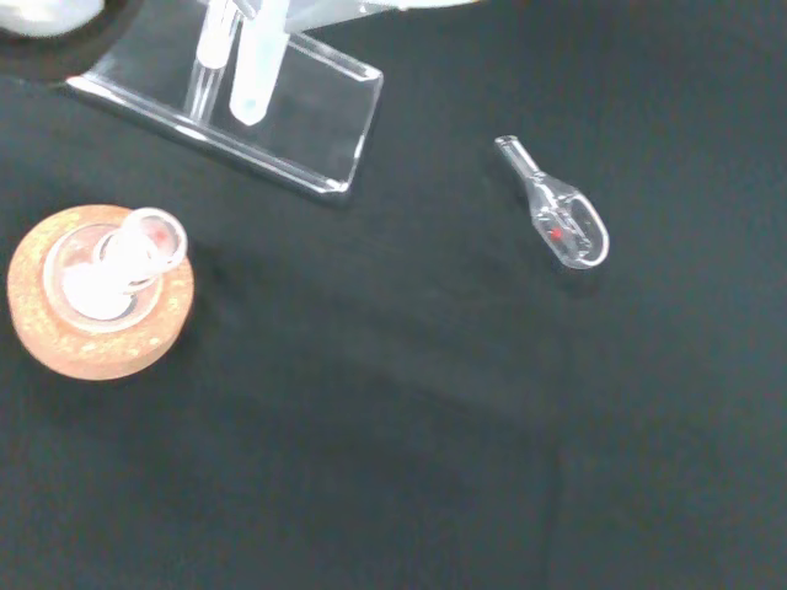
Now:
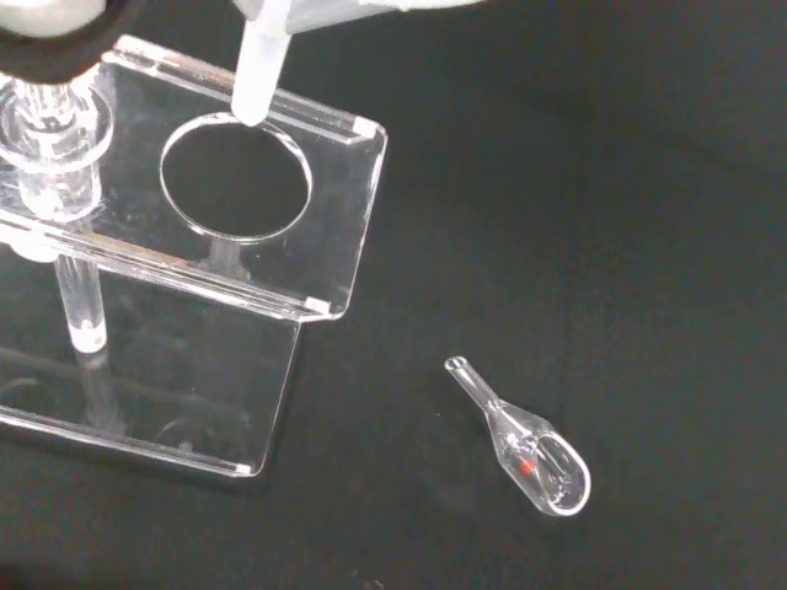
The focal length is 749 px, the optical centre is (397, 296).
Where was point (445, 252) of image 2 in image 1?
[498, 54]
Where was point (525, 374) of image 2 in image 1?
[558, 161]
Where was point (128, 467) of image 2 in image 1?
[240, 163]
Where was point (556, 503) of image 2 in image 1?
[579, 256]
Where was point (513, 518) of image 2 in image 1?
[543, 263]
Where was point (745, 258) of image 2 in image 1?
[741, 110]
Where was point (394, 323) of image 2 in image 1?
[454, 101]
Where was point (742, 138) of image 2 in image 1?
[744, 17]
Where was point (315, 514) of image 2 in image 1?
[387, 229]
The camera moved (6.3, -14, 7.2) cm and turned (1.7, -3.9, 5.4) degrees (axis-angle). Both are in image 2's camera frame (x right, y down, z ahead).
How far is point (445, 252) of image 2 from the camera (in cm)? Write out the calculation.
In image 1: (498, 54)
Lens distortion: small
Without the rotation = (498, 54) rotated by (-1.7, 3.9, -5.4) degrees = (527, 65)
Parallax in y = 65 - 252 = -187 px
Pixels from centre = 65 - 296 = -231 px
Depth = (focal length · move down - pixels from centre · move ahead) / parallax = (749 · (-14) - (-231) · 7.2) / (-187) = (-10486 - (-1663.2)) / (-187) = -8822.8 / (-187) = 47.2 cm
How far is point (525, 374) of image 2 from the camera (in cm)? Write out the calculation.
In image 1: (558, 161)
Lens distortion: small
Without the rotation = (558, 161) rotated by (-1.7, 3.9, -5.4) degrees = (599, 165)
Parallax in y = 165 - 374 = -209 px
Pixels from centre = 165 - 296 = -131 px
Depth = (focal length · move down - pixels from centre · move ahead) / parallax = (749 · (-14) - (-131) · 7.2) / (-209) = (-10486 - (-943.2)) / (-209) = -9542.8 / (-209) = 45.7 cm
